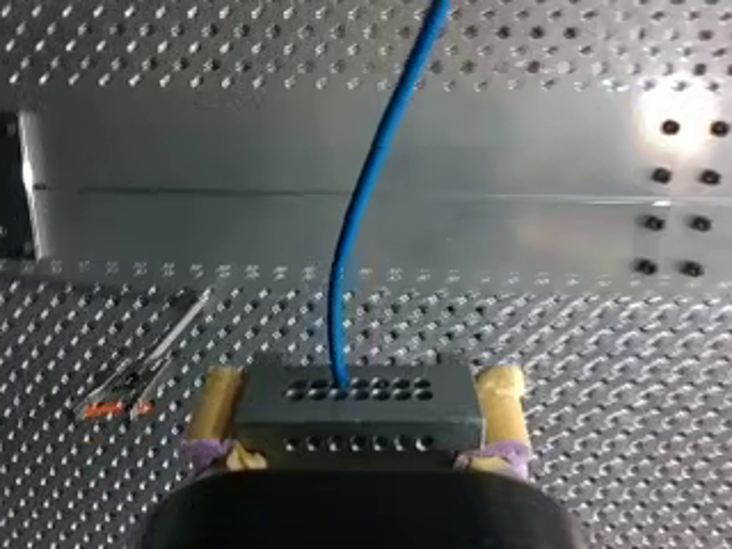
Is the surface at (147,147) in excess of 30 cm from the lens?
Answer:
yes
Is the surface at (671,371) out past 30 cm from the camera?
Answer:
yes
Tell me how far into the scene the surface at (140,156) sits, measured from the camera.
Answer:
Its depth is about 45.8 cm.
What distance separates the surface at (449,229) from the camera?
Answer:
Estimated at 46.3 cm.
